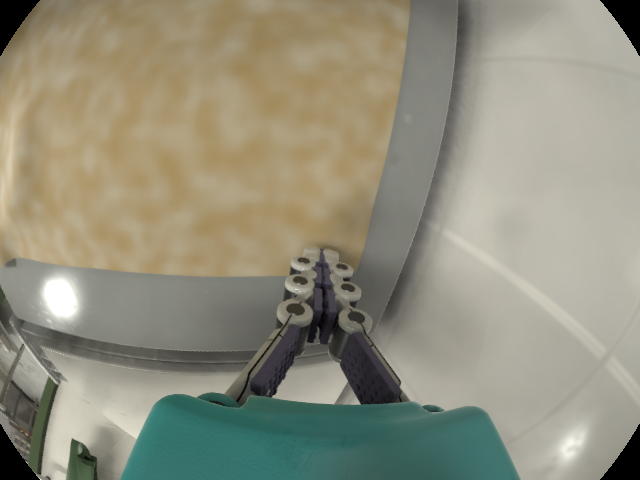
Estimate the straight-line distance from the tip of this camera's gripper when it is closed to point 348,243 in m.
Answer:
0.057

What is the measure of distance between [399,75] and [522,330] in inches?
9.32

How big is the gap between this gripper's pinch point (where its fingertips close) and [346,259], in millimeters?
61

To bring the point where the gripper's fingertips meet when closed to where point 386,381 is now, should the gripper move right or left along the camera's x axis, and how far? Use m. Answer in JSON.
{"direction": "right", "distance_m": 0.022}

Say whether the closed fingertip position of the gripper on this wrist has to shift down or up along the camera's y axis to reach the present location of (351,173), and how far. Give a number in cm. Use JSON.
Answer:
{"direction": "up", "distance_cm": 7.4}

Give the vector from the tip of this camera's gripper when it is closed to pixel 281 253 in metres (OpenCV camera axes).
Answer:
(-0.031, -0.011, 0.031)

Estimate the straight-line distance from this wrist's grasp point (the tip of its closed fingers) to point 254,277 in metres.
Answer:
0.066

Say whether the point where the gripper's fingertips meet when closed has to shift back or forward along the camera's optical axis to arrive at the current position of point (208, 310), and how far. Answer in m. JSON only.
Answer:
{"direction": "forward", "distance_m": 0.034}

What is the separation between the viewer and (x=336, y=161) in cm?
15.9

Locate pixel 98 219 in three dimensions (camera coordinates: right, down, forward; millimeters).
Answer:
(-173, -16, 112)

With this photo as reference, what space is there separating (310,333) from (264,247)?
0.092 meters

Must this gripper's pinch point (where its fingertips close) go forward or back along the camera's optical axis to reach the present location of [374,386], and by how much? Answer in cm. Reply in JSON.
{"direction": "back", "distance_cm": 8.4}

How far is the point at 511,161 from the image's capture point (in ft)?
0.445

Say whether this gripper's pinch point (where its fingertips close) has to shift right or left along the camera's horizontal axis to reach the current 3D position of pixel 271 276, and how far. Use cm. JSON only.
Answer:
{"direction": "left", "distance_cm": 4.1}

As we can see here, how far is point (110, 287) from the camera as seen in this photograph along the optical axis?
13.7 centimetres

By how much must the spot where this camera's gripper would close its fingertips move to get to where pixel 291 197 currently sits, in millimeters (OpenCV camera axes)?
(-20, -53, 13)

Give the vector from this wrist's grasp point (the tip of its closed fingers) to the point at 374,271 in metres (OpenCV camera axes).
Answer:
(0.057, 0.011, 0.078)

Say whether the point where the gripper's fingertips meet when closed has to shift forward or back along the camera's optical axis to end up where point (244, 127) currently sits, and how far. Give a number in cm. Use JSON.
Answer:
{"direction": "back", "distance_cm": 2.0}

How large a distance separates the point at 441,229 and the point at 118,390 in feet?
1.725

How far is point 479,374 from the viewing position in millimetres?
150
